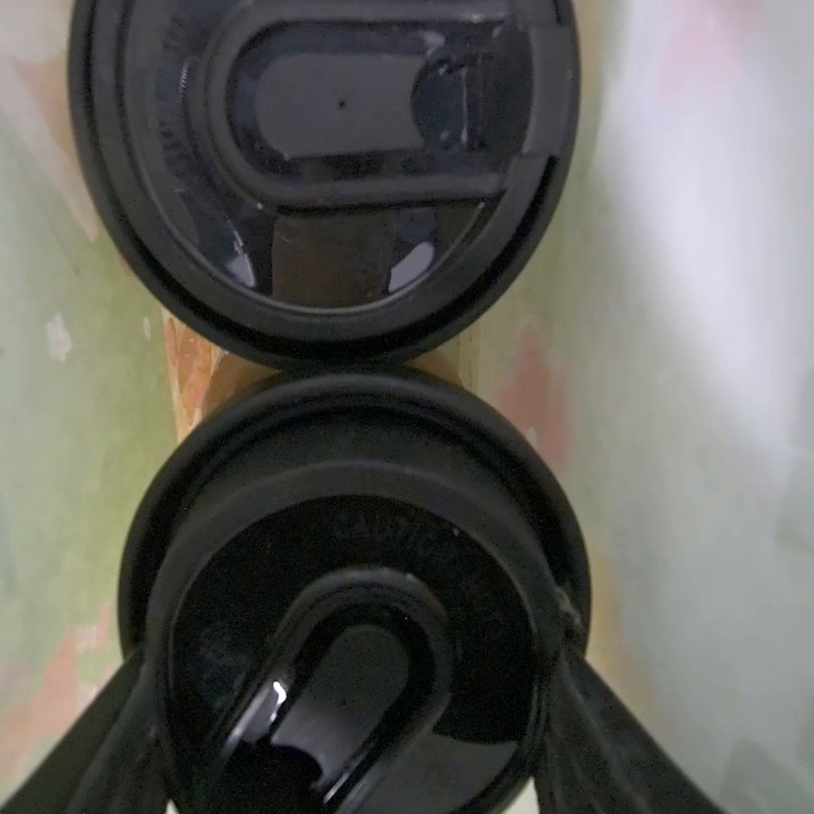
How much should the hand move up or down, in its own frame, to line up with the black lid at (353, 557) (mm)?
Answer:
27 mm up
